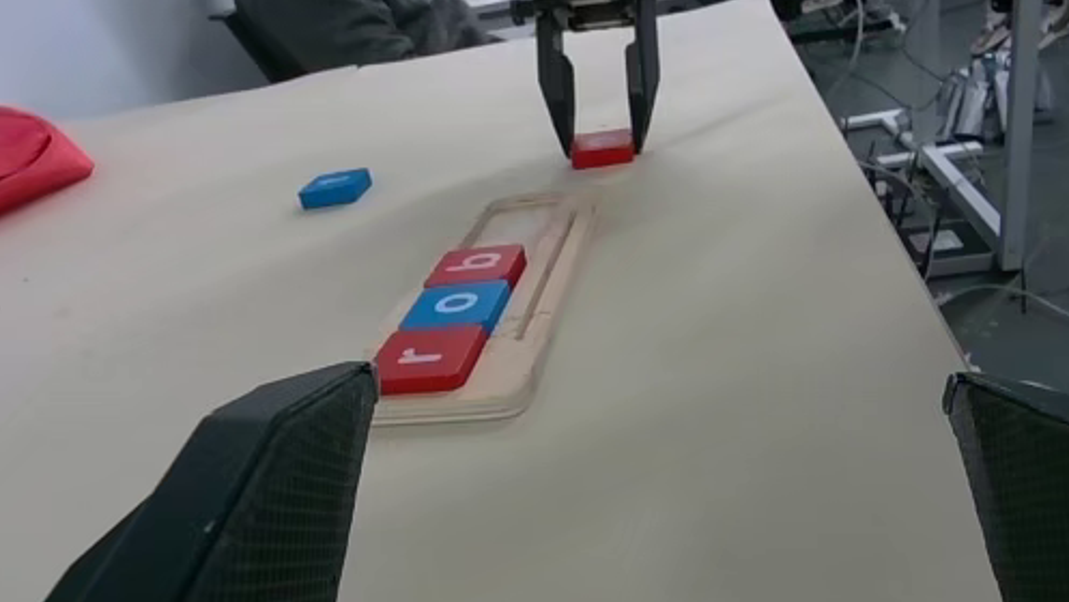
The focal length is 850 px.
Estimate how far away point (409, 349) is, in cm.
23.6
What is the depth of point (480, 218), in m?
0.339
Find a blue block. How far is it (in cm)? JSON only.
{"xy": [476, 302], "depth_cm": 25.7}
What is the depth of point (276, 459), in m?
0.070
